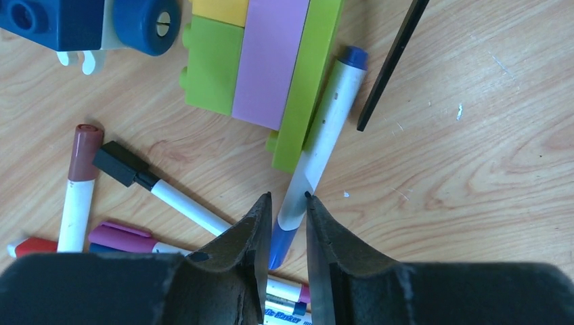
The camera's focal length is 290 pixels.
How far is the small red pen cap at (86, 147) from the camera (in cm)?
15.8
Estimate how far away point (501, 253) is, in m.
0.151
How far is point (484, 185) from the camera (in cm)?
13.9
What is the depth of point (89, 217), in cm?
18.6
